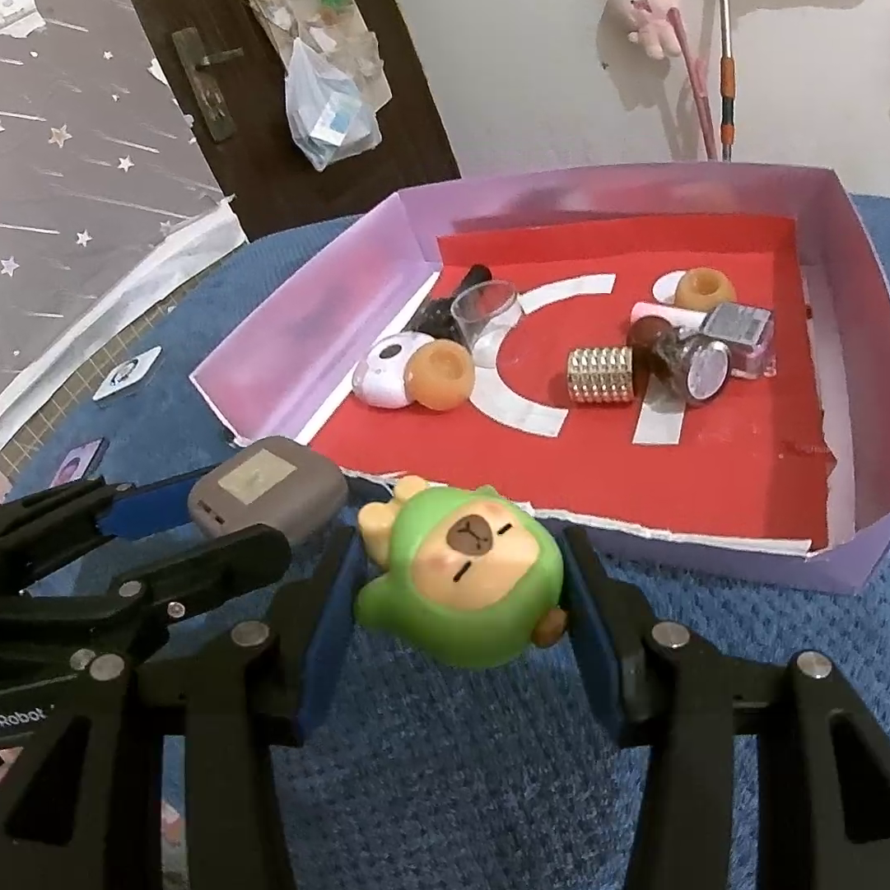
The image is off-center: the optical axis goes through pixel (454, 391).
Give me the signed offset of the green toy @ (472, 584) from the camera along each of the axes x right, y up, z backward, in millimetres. (3, -33, -93)
